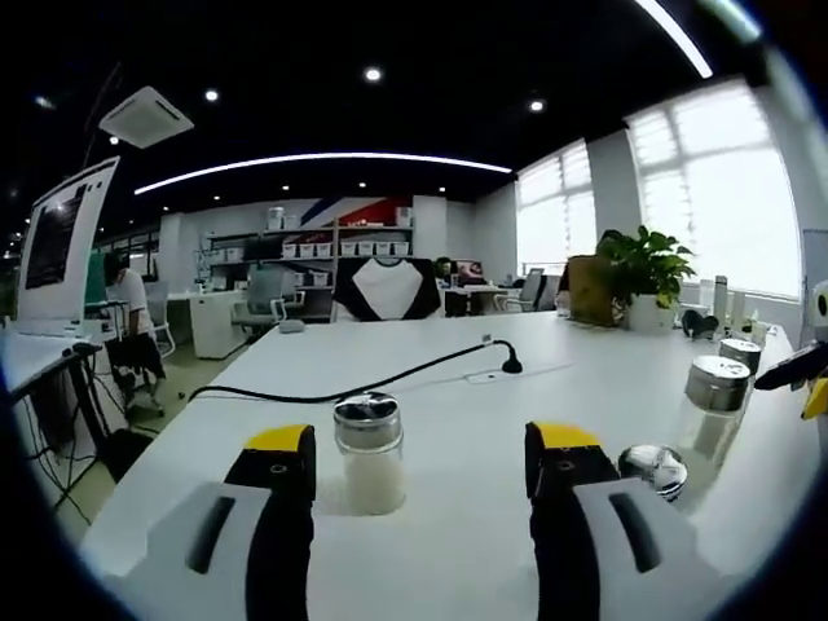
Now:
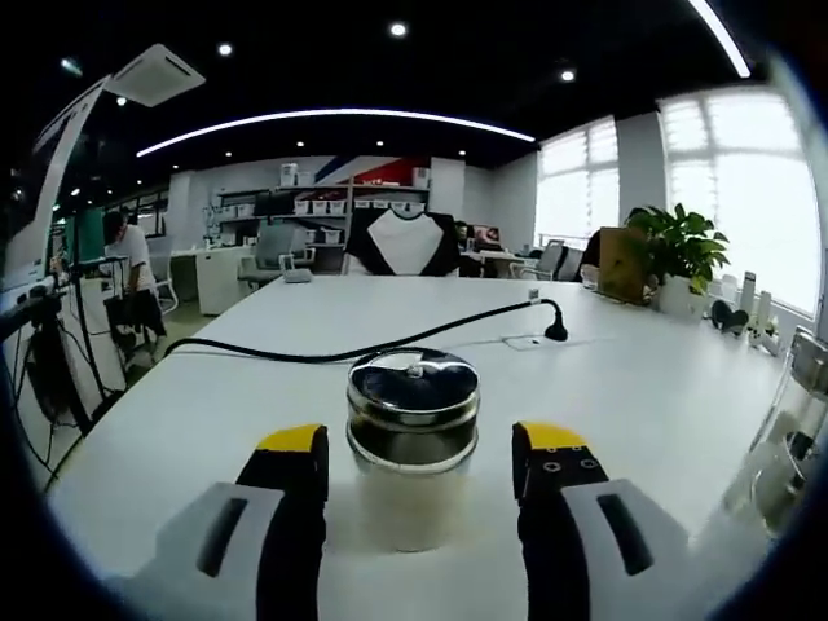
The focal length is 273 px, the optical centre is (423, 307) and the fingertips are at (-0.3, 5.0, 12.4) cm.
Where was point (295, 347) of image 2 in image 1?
[295, 390]
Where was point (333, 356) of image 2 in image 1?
[327, 397]
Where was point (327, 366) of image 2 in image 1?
[322, 405]
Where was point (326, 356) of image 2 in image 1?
[322, 397]
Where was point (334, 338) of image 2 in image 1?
[326, 380]
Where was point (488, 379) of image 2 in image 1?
[446, 411]
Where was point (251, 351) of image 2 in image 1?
[259, 394]
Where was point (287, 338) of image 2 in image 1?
[287, 382]
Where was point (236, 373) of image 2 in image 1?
[251, 412]
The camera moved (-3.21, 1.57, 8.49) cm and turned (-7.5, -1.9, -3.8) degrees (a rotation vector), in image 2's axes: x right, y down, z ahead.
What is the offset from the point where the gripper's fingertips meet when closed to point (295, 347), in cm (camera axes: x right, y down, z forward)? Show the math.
Match in image 1: (295, 390)
Lens distortion: too large to triangulate
Depth by eye ≈ 29.7 cm
Right of the camera ≈ -15.2 cm
Down from the camera ≈ 4.7 cm
From the fingertips = (right, down, depth) − fingertips = (-15.2, 4.7, 29.7) − (-0.3, 5.0, 12.4) = (-14.9, -0.3, 17.3) cm
Would closing now pinch that exact spot? no
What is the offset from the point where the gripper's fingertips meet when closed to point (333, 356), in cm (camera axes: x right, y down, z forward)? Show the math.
Match in image 1: (327, 397)
Lens distortion: small
With the camera's turn undone = (327, 397) rotated by (7.5, 1.9, 3.8) degrees = (336, 352)
Disparity in y = 352 − 356 = -4 px, too small to triangulate
Depth by eye ≈ 26.4 cm
Right of the camera ≈ -9.2 cm
Down from the camera ≈ 5.0 cm
From the fingertips = (right, down, depth) − fingertips = (-9.2, 5.0, 26.4) − (-0.3, 5.0, 12.4) = (-8.9, 0.0, 14.0) cm
Would closing now pinch that exact spot? no
